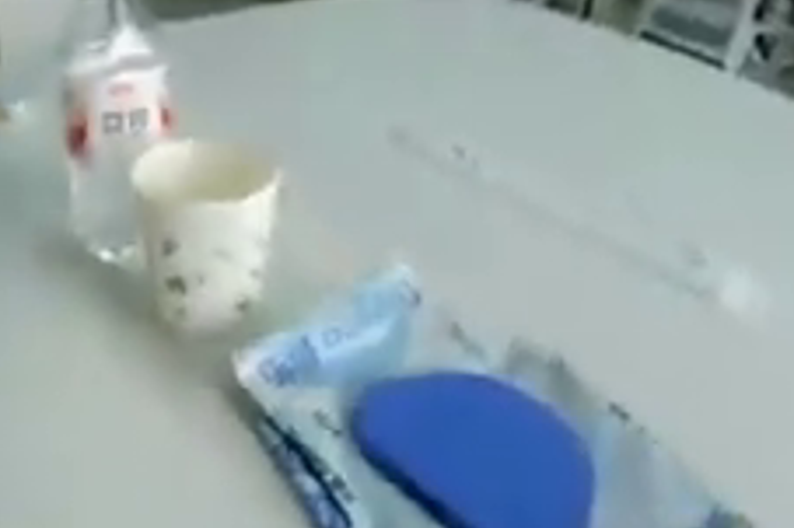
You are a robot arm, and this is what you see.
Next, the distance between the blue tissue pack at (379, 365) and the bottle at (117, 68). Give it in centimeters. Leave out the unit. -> 19.6
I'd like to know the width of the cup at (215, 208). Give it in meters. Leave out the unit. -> 0.058
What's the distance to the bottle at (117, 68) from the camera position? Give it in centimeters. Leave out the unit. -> 32.7
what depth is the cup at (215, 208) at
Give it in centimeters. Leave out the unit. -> 29.7
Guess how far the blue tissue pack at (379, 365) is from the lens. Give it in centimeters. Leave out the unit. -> 32.9
